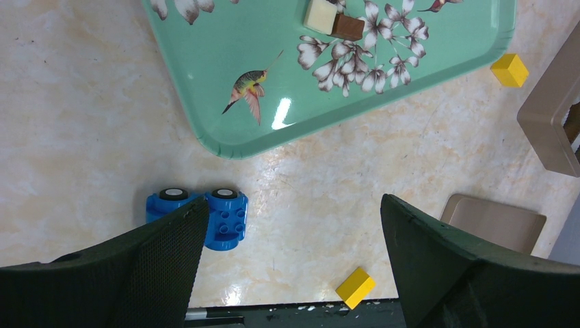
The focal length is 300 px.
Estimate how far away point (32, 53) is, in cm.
21.6
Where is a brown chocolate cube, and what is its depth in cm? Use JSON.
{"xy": [349, 26], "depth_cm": 29.6}
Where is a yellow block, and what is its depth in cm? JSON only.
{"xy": [357, 286], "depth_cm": 41.2}
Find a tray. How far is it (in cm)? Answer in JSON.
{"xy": [438, 42], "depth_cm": 37.0}
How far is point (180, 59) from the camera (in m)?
0.254
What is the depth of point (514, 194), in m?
0.563
